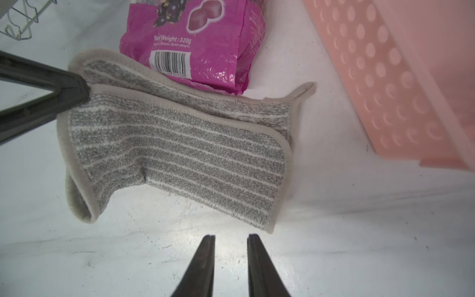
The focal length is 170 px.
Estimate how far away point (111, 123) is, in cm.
14.1
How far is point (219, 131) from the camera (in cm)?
17.7
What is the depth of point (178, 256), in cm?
19.2
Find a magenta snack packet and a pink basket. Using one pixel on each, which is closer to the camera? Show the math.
Magenta snack packet: at (197, 40), depth: about 15.3 cm
Pink basket: at (399, 45), depth: about 8.6 cm
Compare the depths: 8.6 < 15.3
Closer to the camera: pink basket
